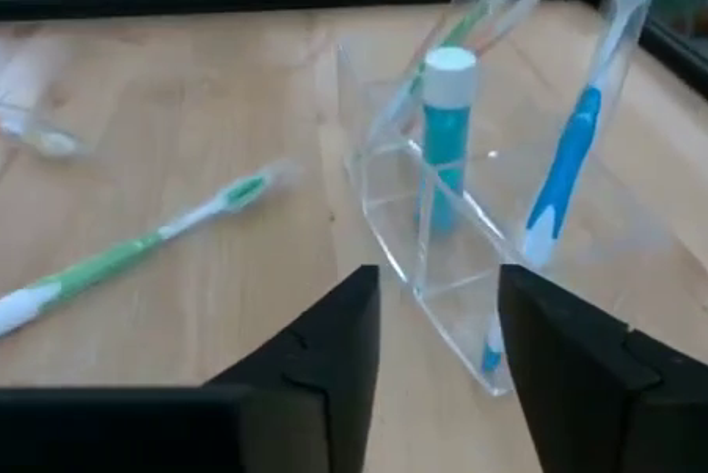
If a card slides sideways across the lens and the teal toothpaste tube at pixel (443, 117) is still visible after the blue toothbrush at pixel (576, 148) is hidden, which side did the card come from, right or left?
Answer: right
Would it be false to say the blue toothbrush at pixel (576, 148) is to the left of the teal toothpaste tube at pixel (443, 117) from the camera's view?
Answer: yes
